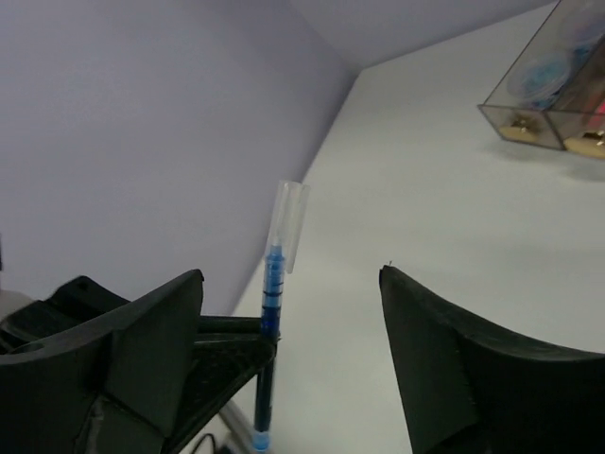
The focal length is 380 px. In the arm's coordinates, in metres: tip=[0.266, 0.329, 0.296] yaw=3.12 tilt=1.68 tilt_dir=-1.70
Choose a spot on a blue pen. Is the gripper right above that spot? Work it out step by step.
Blue pen: pixel (293, 194)
Where the gripper would land: (562, 444)
Error right in the image: about 0.009 m (measured in the arm's xy plane; from this camera angle, the point appears left of the landing spot)
Error up in the image: about 0.038 m
Image right, in the arm's axes = (cos(yaw), sin(yaw)) = (cos(3.12), sin(3.12)) = (-1.000, 0.022)
Image up, in the arm's axes = (-sin(yaw), cos(yaw)) = (-0.022, -1.000)
Move = error right * image right + error up * image up = 0.009 * (-1.000, 0.022) + 0.038 * (-0.022, -1.000) = (-0.010, -0.038) m
Goal = tip + move = (0.266, 0.329) + (-0.010, -0.038) = (0.256, 0.291) m
Length of the move = sqrt((-0.010)^2 + (-0.038)^2) = 0.039 m
Lined up (within 0.02 m)? 0.039 >= 0.02, so no
